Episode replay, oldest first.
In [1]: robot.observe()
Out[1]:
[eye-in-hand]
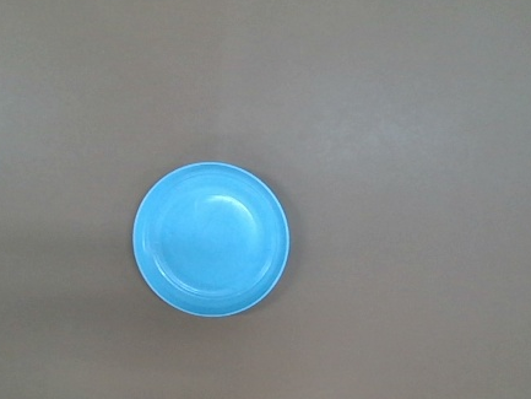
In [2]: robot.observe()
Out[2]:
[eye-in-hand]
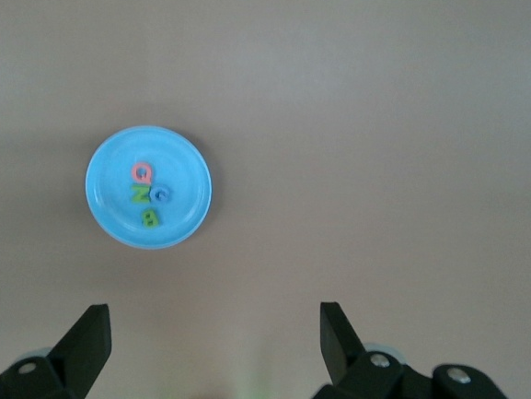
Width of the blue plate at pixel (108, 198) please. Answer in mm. 200 mm
